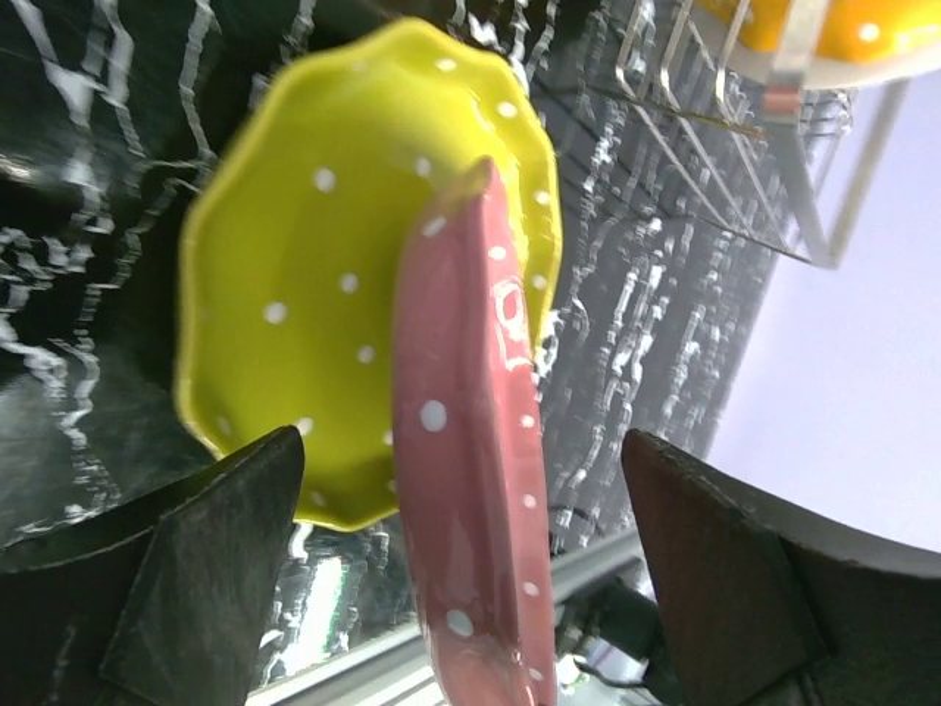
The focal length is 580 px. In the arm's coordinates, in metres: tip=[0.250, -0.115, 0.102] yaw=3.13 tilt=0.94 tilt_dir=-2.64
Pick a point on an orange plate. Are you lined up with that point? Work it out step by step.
Orange plate: pixel (831, 27)
Where the gripper would land, going straight down: (277, 342)
Error right in the picture ~ 0.205 m
Error up in the picture ~ 0.105 m
Picture right, in the arm's axes = (cos(yaw), sin(yaw)) = (cos(3.13), sin(3.13)) = (-1.000, 0.012)
Picture up, in the arm's axes = (-sin(yaw), cos(yaw)) = (-0.012, -1.000)
Move = error right * picture right + error up * picture up = 0.205 * (-1.000, 0.012) + 0.105 * (-0.012, -1.000) = (-0.206, -0.103) m
Goal = tip + move = (0.250, -0.115) + (-0.206, -0.103) = (0.044, -0.218) m
Length of the move = sqrt((-0.206)**2 + (-0.103)**2) = 0.230 m
Lined up (within 0.02 m)? 0.230 >= 0.02, so no
